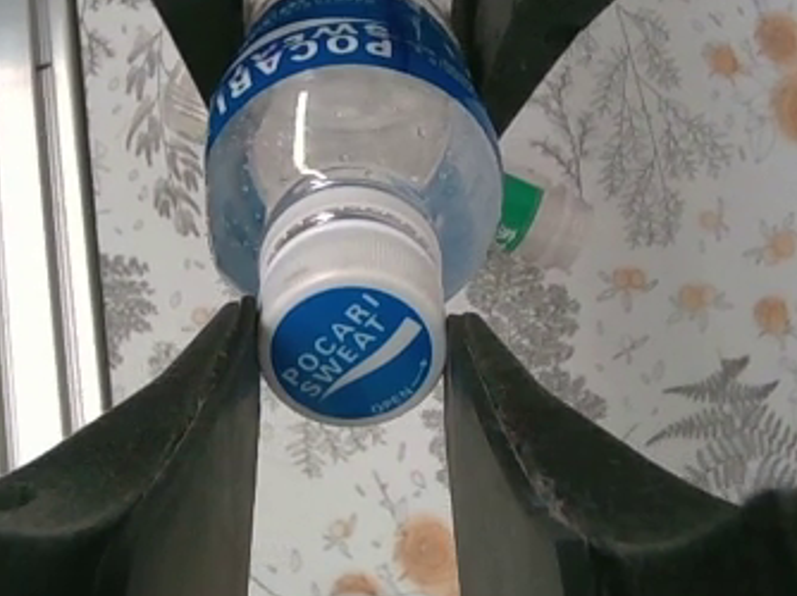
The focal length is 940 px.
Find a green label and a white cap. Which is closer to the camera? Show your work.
Green label: at (523, 199), depth ≈ 43.0 cm
White cap: at (349, 301), depth ≈ 13.7 cm
Compare the depths: 13.7 < 43.0
Answer: white cap
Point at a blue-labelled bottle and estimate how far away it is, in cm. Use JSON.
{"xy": [354, 153], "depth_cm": 16.6}
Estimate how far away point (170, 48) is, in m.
0.473
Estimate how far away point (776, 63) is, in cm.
51.2
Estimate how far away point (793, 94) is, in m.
0.510
